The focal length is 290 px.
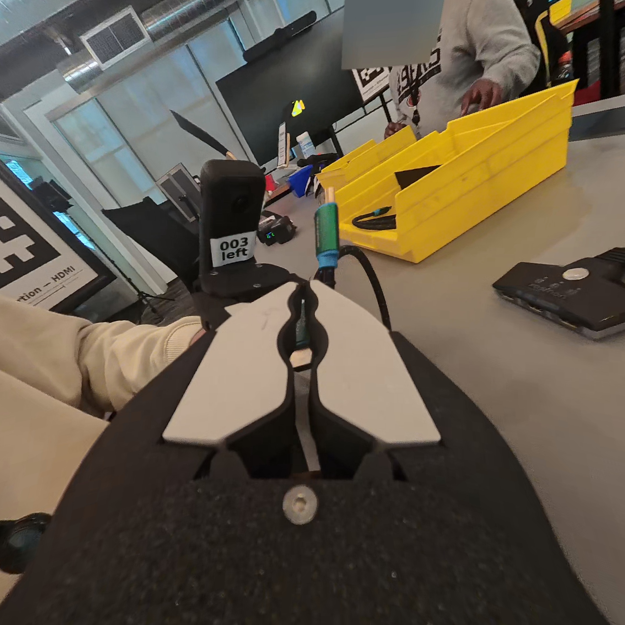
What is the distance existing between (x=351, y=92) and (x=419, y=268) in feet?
13.018

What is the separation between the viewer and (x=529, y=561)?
0.159 ft

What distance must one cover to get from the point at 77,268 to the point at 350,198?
557 mm

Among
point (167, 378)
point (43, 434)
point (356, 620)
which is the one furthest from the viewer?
point (43, 434)

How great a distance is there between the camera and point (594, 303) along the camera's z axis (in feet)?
0.674

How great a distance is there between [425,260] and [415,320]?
0.408ft

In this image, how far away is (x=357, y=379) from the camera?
0.079 meters

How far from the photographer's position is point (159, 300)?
4.412 m

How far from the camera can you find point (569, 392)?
0.611 feet

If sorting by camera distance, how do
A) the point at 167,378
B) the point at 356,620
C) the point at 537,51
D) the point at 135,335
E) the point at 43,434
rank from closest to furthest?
the point at 356,620 → the point at 167,378 → the point at 43,434 → the point at 135,335 → the point at 537,51

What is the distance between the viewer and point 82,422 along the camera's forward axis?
0.954 feet

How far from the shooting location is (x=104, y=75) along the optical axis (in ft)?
11.251

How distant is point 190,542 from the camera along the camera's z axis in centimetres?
4.5

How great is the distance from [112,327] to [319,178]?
0.884 meters

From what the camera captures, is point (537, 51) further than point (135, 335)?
Yes

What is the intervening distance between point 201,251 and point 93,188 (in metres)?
5.569

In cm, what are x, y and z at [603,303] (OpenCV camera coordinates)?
(19.8, -0.7, 20.3)

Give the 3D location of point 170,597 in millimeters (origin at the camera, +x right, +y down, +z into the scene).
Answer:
(-20, 39, 40)

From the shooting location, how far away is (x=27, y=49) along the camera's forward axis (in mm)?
3112

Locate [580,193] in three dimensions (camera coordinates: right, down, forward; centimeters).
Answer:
(32.0, -14.4, 35.0)

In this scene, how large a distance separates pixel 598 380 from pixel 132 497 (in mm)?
248

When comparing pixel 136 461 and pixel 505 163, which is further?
pixel 505 163
